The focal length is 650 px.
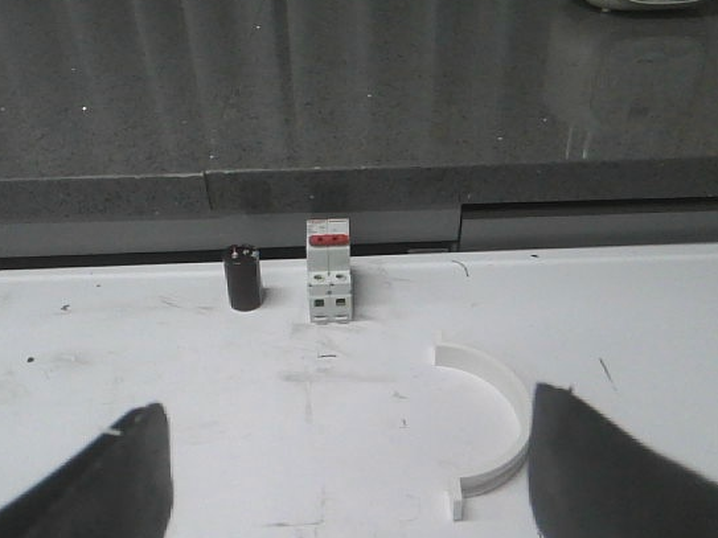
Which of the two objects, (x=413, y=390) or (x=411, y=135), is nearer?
(x=413, y=390)

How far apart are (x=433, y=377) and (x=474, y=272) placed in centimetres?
14.1

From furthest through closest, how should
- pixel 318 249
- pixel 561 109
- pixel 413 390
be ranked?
1. pixel 561 109
2. pixel 318 249
3. pixel 413 390

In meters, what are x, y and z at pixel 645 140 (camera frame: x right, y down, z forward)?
(0.255, -0.114, 0.591)

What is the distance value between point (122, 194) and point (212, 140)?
0.098 m

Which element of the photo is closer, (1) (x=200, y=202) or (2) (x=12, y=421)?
(2) (x=12, y=421)

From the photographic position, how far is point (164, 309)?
1.822 ft

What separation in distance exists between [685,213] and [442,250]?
0.225 m

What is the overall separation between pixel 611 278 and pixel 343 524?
13.29 inches

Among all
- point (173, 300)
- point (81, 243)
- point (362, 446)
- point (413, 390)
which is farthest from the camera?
point (81, 243)

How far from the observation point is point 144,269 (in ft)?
1.979

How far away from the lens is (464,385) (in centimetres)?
48.4

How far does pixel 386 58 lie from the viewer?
786 mm

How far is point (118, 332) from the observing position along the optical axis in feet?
1.745

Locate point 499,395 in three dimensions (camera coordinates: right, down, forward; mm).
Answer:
(102, 92, 476)

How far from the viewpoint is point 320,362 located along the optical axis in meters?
0.503

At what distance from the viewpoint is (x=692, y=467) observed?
425mm

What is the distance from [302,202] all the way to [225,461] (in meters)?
0.240

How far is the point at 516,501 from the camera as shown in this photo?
40.4cm

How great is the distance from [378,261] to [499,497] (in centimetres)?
26.1

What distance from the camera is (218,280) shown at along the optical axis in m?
0.588

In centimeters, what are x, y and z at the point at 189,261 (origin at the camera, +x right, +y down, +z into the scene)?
(-16.1, -0.8, 61.7)

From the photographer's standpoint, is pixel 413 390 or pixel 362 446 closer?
pixel 362 446
